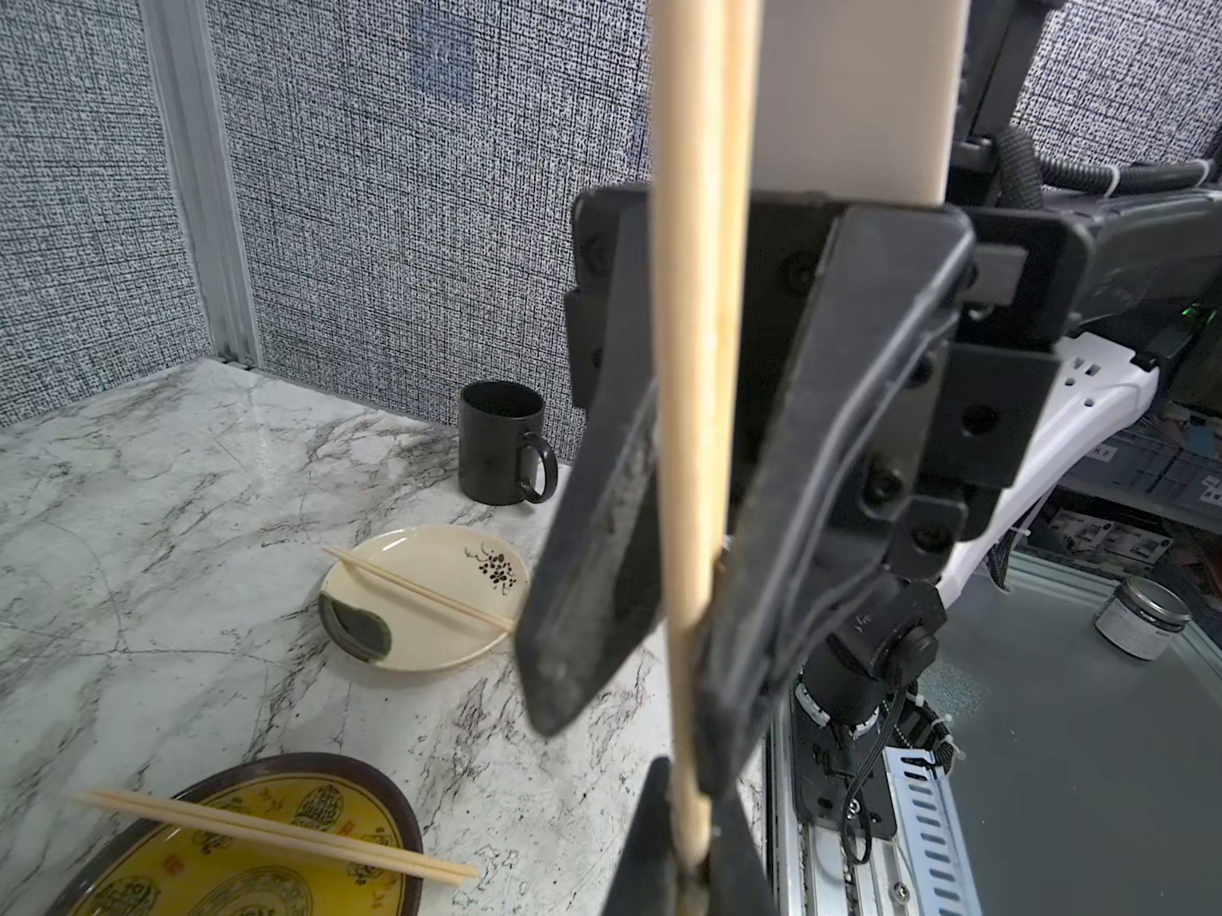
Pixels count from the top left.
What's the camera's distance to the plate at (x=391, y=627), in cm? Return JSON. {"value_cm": 39.1}
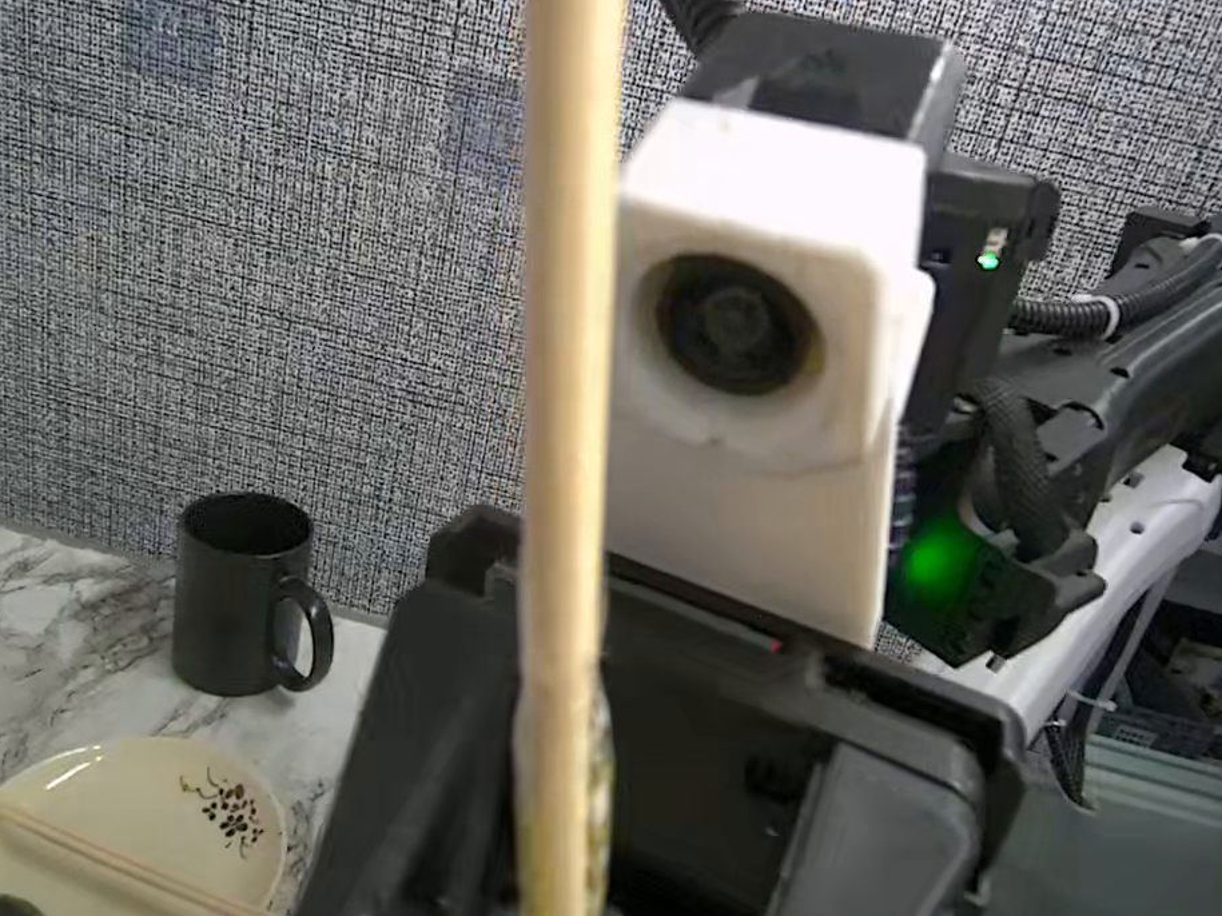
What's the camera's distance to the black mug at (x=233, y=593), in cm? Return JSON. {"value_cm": 52.6}
